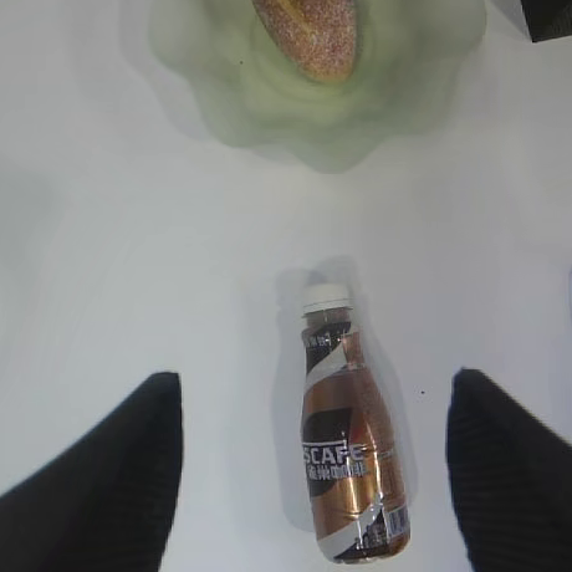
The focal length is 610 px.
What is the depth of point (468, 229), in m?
0.440
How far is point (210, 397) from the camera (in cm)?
41.6
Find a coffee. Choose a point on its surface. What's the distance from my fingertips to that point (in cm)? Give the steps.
Where the fingertips would meet: at (314, 414), depth ≈ 12.0 cm
Coffee: at (352, 442), depth ≈ 36.1 cm
Ahead = object depth - fingertip depth = 36.1 - 12.0 = 24.1 cm
Right of the fingertips ≈ 2.7 cm
Down from the fingertips ≈ 7.9 cm
Total distance = √(ahead² + right² + down²) = √(24.1² + 2.7² + 7.9²) = 25.5 cm
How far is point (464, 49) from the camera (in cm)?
40.8
